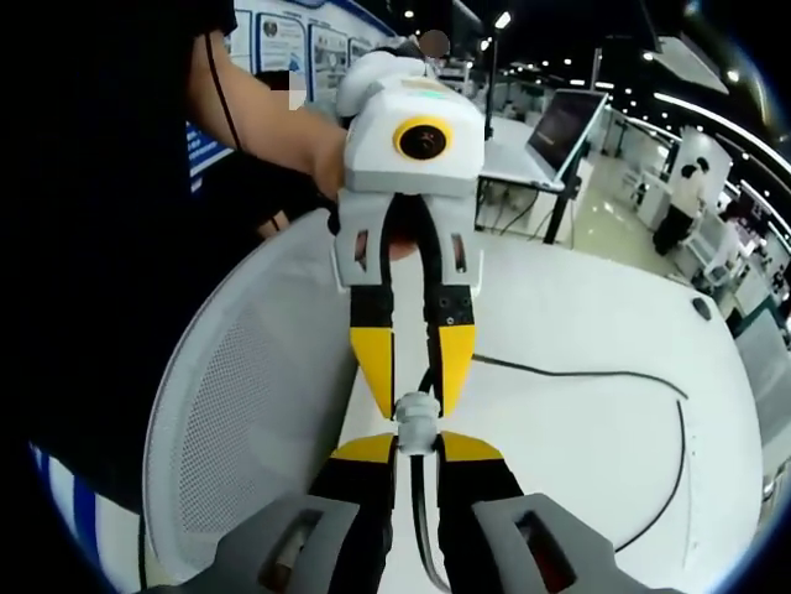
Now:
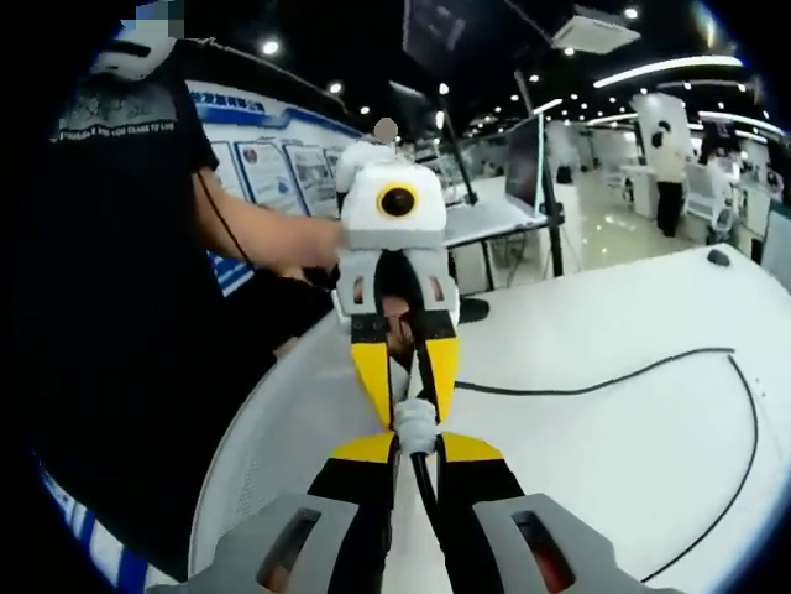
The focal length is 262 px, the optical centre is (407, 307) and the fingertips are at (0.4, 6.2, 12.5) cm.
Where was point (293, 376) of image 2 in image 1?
[259, 281]
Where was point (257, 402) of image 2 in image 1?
[217, 306]
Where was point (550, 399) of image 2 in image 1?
[521, 373]
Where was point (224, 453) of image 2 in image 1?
[179, 361]
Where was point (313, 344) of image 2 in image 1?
[284, 252]
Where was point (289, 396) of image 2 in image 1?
[253, 303]
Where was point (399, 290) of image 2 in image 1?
[410, 233]
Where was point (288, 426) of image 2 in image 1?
[247, 336]
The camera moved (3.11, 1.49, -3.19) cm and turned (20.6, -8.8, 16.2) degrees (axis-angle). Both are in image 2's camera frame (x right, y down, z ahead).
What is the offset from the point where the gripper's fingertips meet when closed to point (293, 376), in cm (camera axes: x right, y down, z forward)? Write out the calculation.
In image 1: (259, 281)
Lens distortion: too large to triangulate
Depth ≈ 29.2 cm
Right of the camera ≈ -14.0 cm
Down from the camera ≈ 8.5 cm
From the fingertips = (right, down, depth) − fingertips = (-14.0, 8.5, 29.2) − (0.4, 6.2, 12.5) = (-14.4, 2.3, 16.7) cm
Is that point where the fingertips would close? no
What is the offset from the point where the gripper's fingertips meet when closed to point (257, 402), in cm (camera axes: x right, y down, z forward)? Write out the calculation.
In image 1: (217, 306)
Lens distortion: too large to triangulate
Depth ≈ 24.1 cm
Right of the camera ≈ -16.5 cm
Down from the camera ≈ 10.5 cm
From the fingertips = (right, down, depth) − fingertips = (-16.5, 10.5, 24.1) − (0.4, 6.2, 12.5) = (-16.9, 4.3, 11.6) cm
Is that point where the fingertips would close? no
